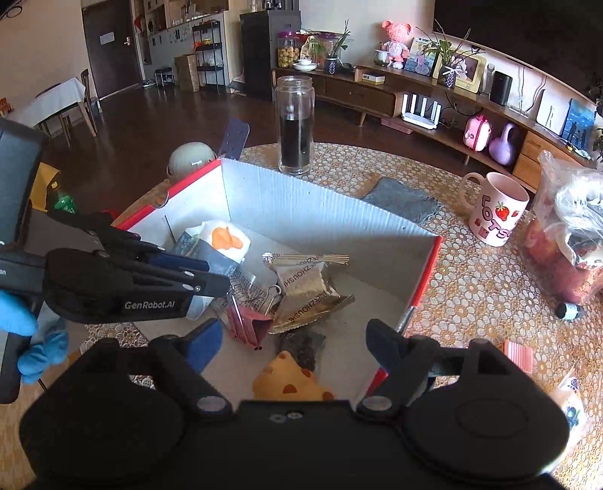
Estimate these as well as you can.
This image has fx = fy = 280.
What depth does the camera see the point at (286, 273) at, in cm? Maybe 28.8 cm.
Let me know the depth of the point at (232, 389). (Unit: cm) Around 24.1 cm.
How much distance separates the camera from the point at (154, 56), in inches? Estimated at 126.3 in.
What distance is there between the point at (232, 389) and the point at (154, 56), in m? I get 4.976 m.
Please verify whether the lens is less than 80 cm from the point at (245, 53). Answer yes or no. no
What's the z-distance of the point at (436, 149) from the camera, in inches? It's roughly 63.6 in from the lens.
